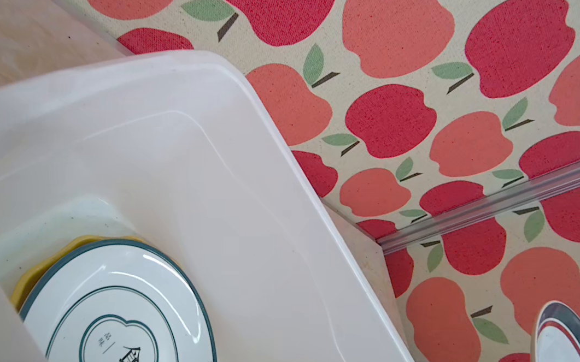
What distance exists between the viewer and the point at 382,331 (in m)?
0.30

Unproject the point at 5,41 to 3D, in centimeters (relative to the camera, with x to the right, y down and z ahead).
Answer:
(-26.8, -12.3, 30.5)

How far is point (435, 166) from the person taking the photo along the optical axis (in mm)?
810

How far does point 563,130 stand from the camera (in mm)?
770

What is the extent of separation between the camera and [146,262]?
297 millimetres

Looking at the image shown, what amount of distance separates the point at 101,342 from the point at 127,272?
2.00 inches

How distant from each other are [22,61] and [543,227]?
3.125 feet

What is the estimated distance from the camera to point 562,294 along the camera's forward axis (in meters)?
0.79

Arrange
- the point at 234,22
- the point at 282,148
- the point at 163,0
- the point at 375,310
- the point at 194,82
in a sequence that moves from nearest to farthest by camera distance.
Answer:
the point at 194,82, the point at 282,148, the point at 375,310, the point at 163,0, the point at 234,22

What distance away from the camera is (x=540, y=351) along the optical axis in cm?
42.8

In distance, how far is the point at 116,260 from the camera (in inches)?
10.80

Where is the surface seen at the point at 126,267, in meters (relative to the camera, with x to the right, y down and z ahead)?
(-0.133, 0.065, 0.281)

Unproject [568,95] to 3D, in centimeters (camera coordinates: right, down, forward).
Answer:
(46.1, -13.7, 70.4)

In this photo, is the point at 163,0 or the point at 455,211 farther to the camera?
the point at 455,211

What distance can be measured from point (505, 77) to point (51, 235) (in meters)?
0.68

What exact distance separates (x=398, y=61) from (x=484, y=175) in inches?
15.29

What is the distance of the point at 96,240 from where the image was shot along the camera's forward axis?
0.27 m

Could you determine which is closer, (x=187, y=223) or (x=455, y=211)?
(x=187, y=223)

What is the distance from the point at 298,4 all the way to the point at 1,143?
0.44 meters

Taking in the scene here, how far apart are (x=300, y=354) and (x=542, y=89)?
1.985 ft

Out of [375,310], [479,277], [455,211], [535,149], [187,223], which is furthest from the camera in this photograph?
[455,211]

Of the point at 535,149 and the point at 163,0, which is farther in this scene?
the point at 535,149

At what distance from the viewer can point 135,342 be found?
275mm
